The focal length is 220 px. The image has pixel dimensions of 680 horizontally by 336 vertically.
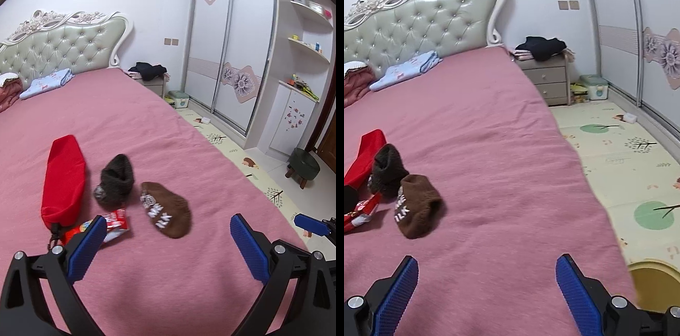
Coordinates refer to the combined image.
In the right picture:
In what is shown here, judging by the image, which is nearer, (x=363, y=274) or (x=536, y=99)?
(x=363, y=274)

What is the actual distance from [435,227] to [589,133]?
1.298 meters

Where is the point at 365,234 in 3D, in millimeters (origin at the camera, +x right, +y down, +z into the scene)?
(-185, 80, 227)

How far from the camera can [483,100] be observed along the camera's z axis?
543mm

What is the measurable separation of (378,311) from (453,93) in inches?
26.46

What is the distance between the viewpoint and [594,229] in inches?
8.23

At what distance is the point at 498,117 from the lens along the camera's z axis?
1.458 feet

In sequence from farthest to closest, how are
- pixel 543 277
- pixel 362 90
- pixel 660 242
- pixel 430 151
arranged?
pixel 362 90 > pixel 660 242 > pixel 430 151 > pixel 543 277

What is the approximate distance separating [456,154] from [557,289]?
0.260 m

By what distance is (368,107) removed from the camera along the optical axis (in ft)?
2.902

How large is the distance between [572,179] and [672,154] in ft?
4.004

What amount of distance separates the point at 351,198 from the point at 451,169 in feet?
0.663

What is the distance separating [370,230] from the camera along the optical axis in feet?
0.764

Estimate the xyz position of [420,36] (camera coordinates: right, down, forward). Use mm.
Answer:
(-696, -1114, 1477)

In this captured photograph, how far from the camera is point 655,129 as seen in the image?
1227 millimetres

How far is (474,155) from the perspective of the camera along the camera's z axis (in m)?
0.341

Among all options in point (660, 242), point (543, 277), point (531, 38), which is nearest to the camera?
point (543, 277)

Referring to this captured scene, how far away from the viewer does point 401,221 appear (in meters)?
0.220

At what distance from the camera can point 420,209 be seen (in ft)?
0.727

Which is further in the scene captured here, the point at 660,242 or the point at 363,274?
the point at 660,242

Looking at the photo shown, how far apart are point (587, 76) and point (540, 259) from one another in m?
2.054

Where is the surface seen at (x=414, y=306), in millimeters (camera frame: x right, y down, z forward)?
(-82, 118, 149)

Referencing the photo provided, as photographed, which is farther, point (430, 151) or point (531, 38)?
point (531, 38)
